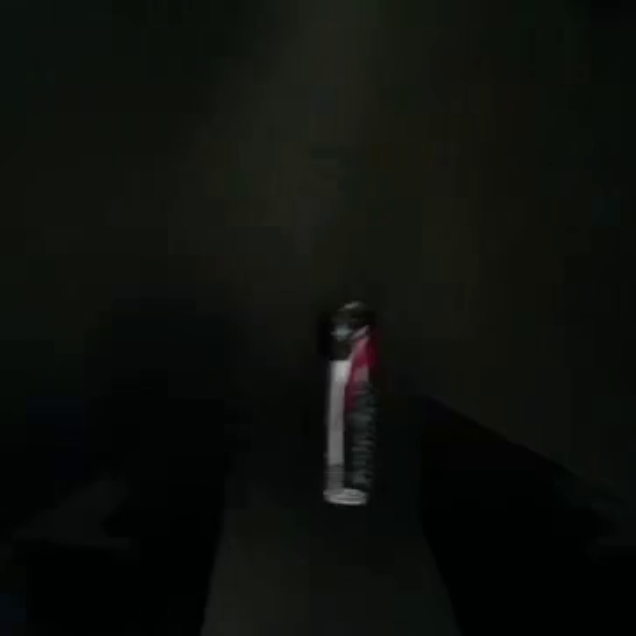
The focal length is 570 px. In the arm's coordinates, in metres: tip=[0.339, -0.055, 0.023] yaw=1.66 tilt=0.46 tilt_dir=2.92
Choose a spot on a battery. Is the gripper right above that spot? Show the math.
Battery: pixel (352, 407)
Spot straight below the gripper: (285, 414)
Error right in the picture ~ 0.015 m
Error up in the picture ~ 0.002 m
Picture right, in the arm's axes = (cos(yaw), sin(yaw)) = (cos(1.66), sin(1.66)) = (-0.089, 0.996)
Picture up, in the arm's axes = (-sin(yaw), cos(yaw)) = (-0.996, -0.089)
Move = error right * picture right + error up * picture up = 0.015 * (-0.089, 0.996) + 0.002 * (-0.996, -0.089) = (-0.003, 0.015) m
Goal = tip + move = (0.339, -0.055) + (-0.003, 0.015) = (0.336, -0.040) m
Distance to move = sqrt((-0.003)**2 + 0.015**2) = 0.015 m
Lined up (within 0.02 m)? 0.015 < 0.02, so yes
